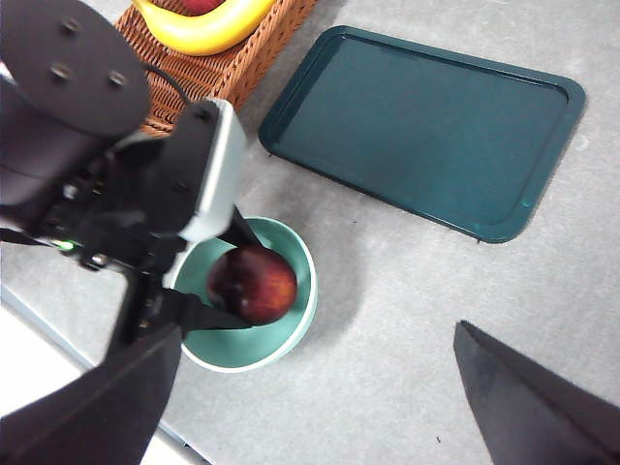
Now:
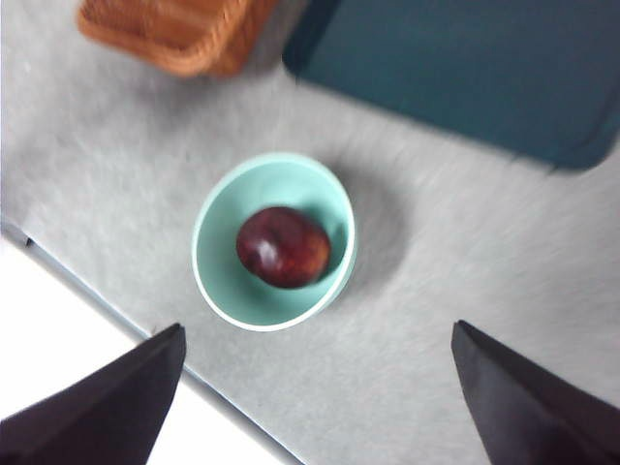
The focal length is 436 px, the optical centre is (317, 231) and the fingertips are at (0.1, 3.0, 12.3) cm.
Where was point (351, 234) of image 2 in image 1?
[312, 286]
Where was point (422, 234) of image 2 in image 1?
[373, 291]
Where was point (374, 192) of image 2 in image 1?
[333, 252]
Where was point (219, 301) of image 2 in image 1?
[187, 343]
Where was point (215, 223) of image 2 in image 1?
[189, 274]
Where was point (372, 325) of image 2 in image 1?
[327, 372]
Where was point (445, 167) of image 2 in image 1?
[393, 233]
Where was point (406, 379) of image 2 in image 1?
[355, 421]
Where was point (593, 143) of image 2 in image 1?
[510, 220]
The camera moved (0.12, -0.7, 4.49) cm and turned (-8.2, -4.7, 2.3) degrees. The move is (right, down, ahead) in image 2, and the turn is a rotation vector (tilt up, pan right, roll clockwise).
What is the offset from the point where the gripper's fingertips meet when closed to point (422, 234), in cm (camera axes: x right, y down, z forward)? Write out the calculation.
In image 1: (373, 291)
Lens distortion: small
With the camera's turn undone = (373, 291) rotated by (8.2, 4.7, -2.3) degrees = (410, 226)
Shift in x = 410 - 422 = -12 px
Pixels from centre = 410 - 317 = 93 px
Depth = (focal length · move right - pixels from centre · move ahead) / shift = (436 · 0.12 - 93 · 4.49) / (-12) = (52.32 - 417.57) / (-12) = -365.25 / (-12) = 30.4 cm
Right of the camera = (x - centre x) · depth / focal length = (422 - 317) · 30.4 / 436 = 7.3 cm
Down from the camera = (y - centre y) · depth / focal length = (234 - 231) · 30.4 / 436 = 0.2 cm
Offset = (right, down, depth) - fingertips = (7.3, 0.2, 30.4) - (0.1, 3.0, 12.3) = (7.2, -2.8, 18.1) cm
Between the fingers? no
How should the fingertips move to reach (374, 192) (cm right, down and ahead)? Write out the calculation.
In image 1: (333, 252)
Lens distortion: small
With the camera's turn undone = (333, 252) rotated by (8.2, 4.7, -2.3) degrees = (369, 188)
Shift in x = 369 - 374 = -5 px, too small to triangulate
Depth by eye ≈ 33.0 cm
Right of the camera = (x - centre x) · depth / focal length = (374 - 317) · 33.0 / 436 = 4.3 cm
Down from the camera = (y - centre y) · depth / focal length = (192 - 231) · 33.0 / 436 = -3.0 cm
Offset = (right, down, depth) - fingertips = (4.3, -3.0, 33.0) - (0.1, 3.0, 12.3) = (4.2, -6.0, 20.7) cm
Between the fingers? no
